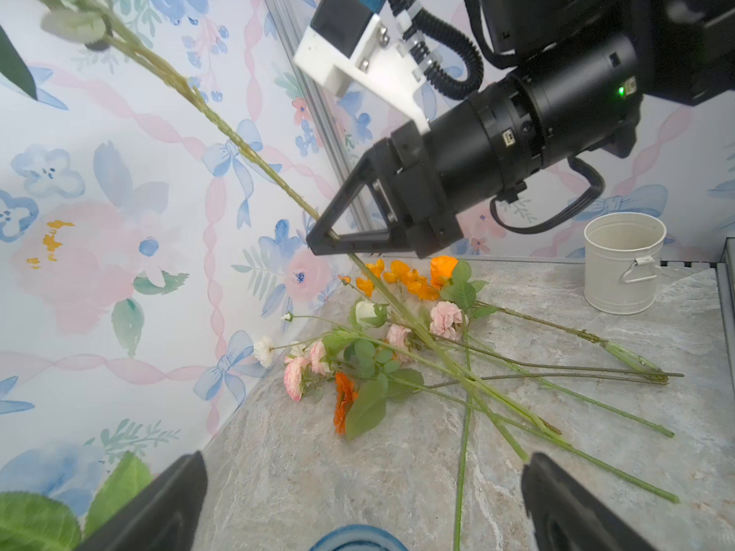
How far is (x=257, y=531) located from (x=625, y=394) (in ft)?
1.728

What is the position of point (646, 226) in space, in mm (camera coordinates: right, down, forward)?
(408, -67, 493)

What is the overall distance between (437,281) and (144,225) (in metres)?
0.550

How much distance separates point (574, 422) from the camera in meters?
0.426

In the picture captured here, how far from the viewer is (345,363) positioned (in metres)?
0.611

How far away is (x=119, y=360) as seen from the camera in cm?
53.3

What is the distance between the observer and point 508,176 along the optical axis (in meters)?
0.196

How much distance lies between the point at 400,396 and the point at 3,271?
1.890 ft

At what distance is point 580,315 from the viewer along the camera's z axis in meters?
0.544

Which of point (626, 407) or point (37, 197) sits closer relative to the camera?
point (626, 407)

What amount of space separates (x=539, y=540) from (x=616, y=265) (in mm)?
504

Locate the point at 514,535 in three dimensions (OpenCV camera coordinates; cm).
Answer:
(16.1, 26.7, 36.1)

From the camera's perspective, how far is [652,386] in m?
0.425

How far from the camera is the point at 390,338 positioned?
23.32 inches

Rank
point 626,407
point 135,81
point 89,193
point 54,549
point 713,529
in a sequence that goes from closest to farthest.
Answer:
point 54,549 → point 713,529 → point 626,407 → point 89,193 → point 135,81

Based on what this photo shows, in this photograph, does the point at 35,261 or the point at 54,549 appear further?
the point at 35,261

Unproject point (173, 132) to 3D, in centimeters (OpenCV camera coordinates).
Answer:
(-34.1, -23.4, 58.2)

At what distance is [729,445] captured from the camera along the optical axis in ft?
1.168

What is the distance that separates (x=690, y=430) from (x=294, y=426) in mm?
542

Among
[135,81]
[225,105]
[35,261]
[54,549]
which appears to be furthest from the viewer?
[225,105]

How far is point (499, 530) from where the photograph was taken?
0.370 m

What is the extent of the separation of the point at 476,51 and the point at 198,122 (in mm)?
572
